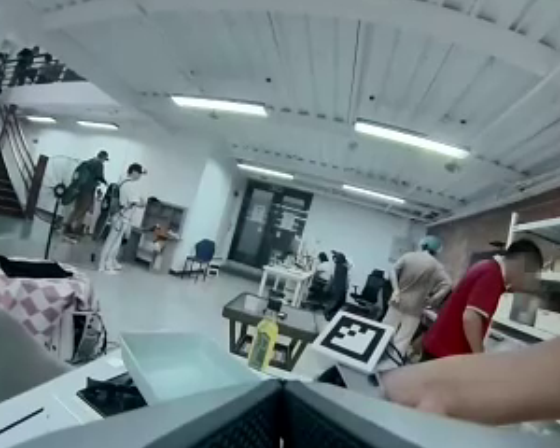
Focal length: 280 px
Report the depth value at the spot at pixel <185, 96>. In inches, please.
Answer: 125.6 in
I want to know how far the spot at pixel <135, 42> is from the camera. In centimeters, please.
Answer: 273.9 cm
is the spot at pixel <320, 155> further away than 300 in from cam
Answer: no
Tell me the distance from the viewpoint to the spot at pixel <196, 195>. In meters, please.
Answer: 4.770 m
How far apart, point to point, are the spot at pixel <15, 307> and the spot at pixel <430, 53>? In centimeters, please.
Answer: 316.2 cm
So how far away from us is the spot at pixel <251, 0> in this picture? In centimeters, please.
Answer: 180.6 cm
